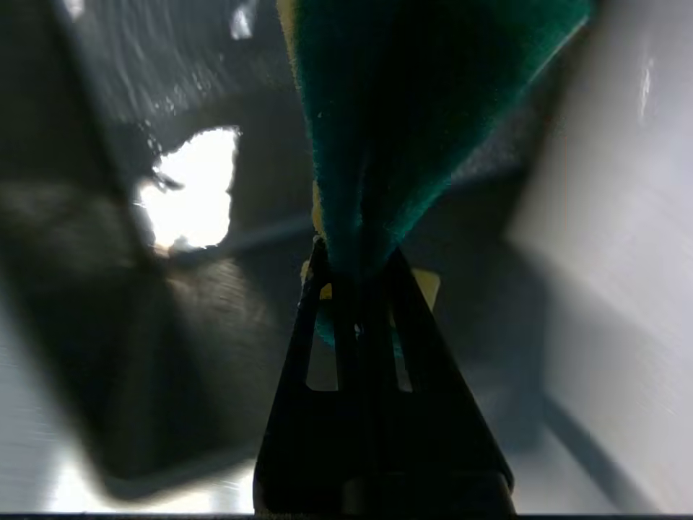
- Could you work out the distance between the spot at pixel 214,75 and the spot at pixel 107,347? (Unit: centimeters) Say it as you would aloud.
- Twenty-two centimetres.
- The spot at pixel 107,347 — depth? (Unit: centimeters) Say it as you would aloud.
- Twenty-two centimetres.
- From the camera's point of view, is the spot at pixel 284,123 or the spot at pixel 180,327 farther away?
- The spot at pixel 284,123.
- please estimate depth for the spot at pixel 208,27
(Unit: centimeters) Say it as you would aloud.
- Thirty-three centimetres.
- Quick sanity check: the spot at pixel 174,266 more than 15 centimetres out from the camera?
- Yes.
- What's the depth of the spot at pixel 268,196 in this frame? (Unit: centimeters) Say it as you would aloud.
- Thirty-eight centimetres.
- If I drew a straight line from the spot at pixel 180,327 to the spot at pixel 268,196, how long would it be? (Unit: centimeters) Say it as you would aloud.
- Fourteen centimetres.
- What is the true 3D distance from the spot at pixel 208,27 to the spot at pixel 284,123? (Unit: centimeters) Say it as you would aloud.
- Nine centimetres.
